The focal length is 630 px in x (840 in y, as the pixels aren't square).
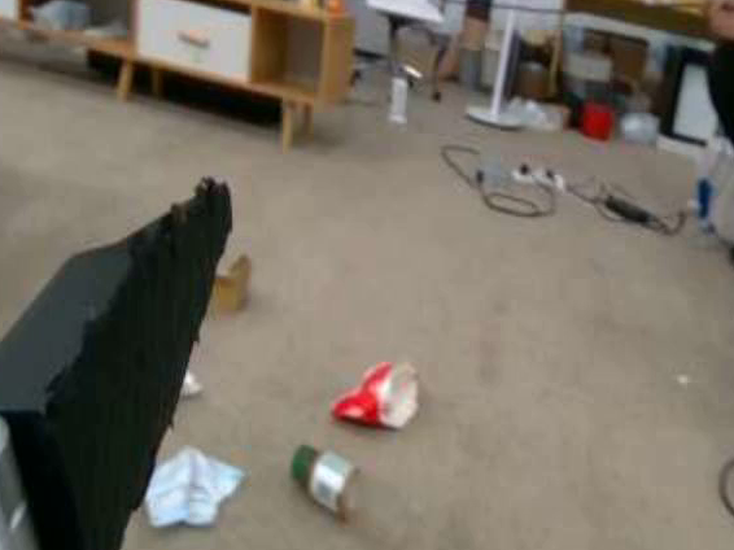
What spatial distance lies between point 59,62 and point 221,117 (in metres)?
0.876

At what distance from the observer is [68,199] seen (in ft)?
5.399

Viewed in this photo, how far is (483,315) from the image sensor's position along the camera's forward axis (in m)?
1.442

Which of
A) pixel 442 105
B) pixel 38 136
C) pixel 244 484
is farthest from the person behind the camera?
pixel 442 105

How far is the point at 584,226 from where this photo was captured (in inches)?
85.24

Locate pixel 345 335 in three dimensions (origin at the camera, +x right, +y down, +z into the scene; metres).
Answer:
(-0.036, 0.086, 1.271)

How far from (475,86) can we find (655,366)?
11.473 ft

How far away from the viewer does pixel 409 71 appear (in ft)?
13.811

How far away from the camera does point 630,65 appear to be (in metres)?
4.393

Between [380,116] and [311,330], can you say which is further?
[380,116]

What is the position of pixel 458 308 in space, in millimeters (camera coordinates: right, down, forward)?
(215, 55, 1450)

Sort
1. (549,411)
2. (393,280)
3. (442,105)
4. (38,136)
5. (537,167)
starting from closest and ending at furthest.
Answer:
(549,411) → (393,280) → (38,136) → (537,167) → (442,105)

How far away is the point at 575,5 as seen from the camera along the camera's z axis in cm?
414.8

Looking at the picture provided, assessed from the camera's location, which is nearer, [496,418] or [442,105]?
[496,418]

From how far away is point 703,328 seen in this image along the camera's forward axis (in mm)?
1551

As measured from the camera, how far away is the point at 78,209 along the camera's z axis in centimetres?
159.4

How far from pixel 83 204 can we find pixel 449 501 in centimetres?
114.0

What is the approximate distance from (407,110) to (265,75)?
1117 mm

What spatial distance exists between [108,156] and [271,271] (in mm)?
792

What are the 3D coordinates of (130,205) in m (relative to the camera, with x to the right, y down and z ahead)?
(-0.591, -0.137, 1.677)

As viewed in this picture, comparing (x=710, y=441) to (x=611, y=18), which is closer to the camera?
(x=710, y=441)

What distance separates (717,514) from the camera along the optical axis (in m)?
0.956

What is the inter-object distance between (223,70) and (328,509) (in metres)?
1.746
